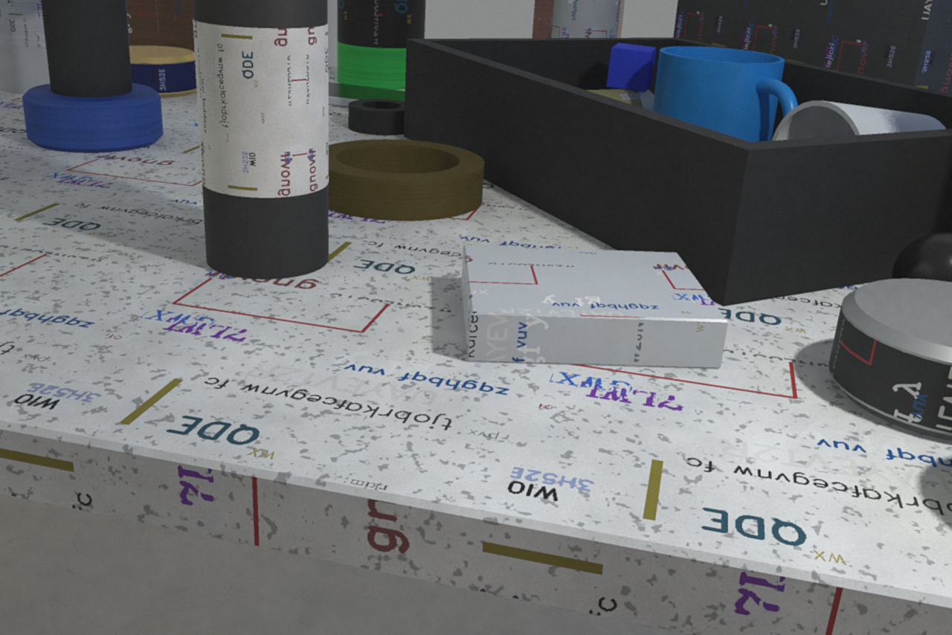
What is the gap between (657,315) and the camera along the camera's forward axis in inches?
15.27

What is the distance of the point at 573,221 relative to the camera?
22.36 inches

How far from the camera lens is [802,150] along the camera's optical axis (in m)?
0.448

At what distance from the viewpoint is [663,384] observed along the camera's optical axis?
1.245ft

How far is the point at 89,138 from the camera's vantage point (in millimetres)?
660

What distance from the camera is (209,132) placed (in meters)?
0.443

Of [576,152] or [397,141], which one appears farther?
[397,141]

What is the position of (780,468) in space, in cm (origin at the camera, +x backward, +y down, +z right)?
(-32.5, 5.0, 10.2)

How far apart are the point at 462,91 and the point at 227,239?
0.876ft

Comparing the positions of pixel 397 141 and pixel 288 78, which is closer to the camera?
pixel 288 78

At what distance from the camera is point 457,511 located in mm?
294

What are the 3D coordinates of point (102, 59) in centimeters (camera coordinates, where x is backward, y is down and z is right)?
(-66.3, -17.6, -25.4)

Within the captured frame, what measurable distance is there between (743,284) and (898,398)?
0.402 ft

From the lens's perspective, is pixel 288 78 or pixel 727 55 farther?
pixel 727 55

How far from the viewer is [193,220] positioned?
0.540 meters

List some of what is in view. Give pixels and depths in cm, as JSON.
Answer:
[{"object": "block", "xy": [631, 67], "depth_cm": 74.6}]

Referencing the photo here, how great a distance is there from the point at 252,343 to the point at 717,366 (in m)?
0.188

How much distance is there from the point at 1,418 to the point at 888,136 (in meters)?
0.413
